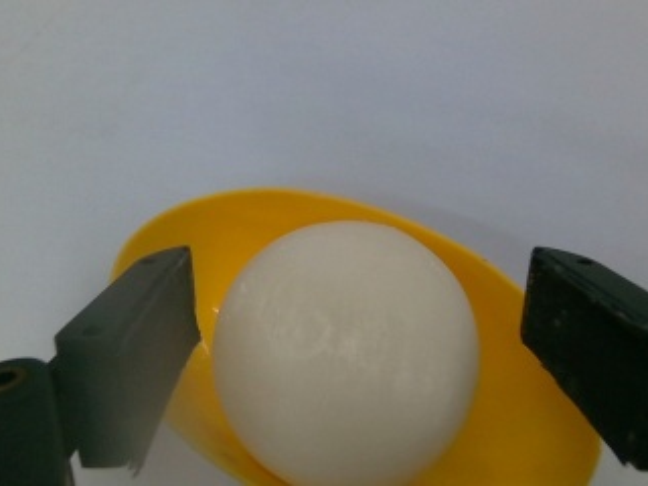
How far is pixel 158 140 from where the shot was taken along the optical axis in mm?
212

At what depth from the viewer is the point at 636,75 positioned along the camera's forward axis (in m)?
0.200

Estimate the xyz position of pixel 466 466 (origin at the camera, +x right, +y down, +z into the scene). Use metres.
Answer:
(0.038, 0.060, 0.117)

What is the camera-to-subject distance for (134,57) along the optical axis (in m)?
0.239

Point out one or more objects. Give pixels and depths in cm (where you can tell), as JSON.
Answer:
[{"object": "cup", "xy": [519, 406], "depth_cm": 9.6}, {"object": "white egg", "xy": [347, 351]}]

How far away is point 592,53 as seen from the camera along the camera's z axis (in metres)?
0.208

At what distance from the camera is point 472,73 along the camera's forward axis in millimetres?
210

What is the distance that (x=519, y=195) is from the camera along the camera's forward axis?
0.598 ft

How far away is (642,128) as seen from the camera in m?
0.189

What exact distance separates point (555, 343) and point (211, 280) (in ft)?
0.297

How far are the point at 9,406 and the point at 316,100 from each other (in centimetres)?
18.4

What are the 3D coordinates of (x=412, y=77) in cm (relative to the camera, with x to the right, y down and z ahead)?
(4.2, -8.0, 21.2)

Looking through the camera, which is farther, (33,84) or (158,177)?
(33,84)

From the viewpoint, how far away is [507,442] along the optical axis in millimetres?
112

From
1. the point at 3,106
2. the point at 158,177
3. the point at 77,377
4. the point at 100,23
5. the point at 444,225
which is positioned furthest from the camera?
the point at 100,23

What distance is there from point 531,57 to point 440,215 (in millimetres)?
97

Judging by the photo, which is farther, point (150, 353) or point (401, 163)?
point (401, 163)

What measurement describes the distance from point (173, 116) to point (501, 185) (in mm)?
158
